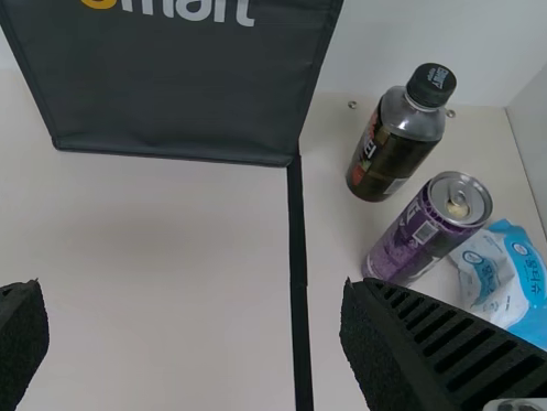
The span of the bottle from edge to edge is 2.8 in.
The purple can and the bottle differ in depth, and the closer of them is the purple can.
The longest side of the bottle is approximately 6.4 in.
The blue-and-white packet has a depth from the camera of 16.8 in.
